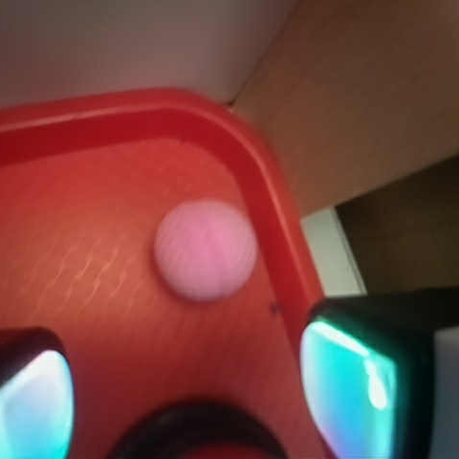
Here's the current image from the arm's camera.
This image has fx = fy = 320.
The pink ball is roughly 4.2cm across.
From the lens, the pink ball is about 11.7cm away.
